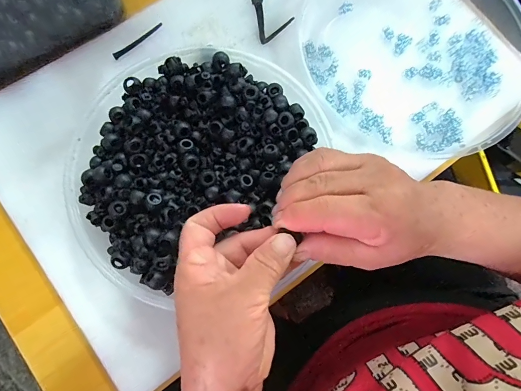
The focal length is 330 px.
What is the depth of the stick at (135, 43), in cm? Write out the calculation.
Edge pixels: (113, 57), (162, 23)
Physical size ~ 6.3 cm
Size in pixels = sqrt((162 - 113)**2 + (57 - 23)**2) = 60 px
Depth = focal length * physical size / size in pixels = 330 * 6.3 / 60 = 34.6 cm
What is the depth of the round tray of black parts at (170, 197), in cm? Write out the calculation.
Edge pixels: (85, 252), (290, 75)
Physical size ~ 24.8 cm
Size in pixels = sqrt((290 - 85)**2 + (252 - 75)**2) = 271 px
Depth = focal length * physical size / size in pixels = 330 * 24.8 / 271 = 30.2 cm
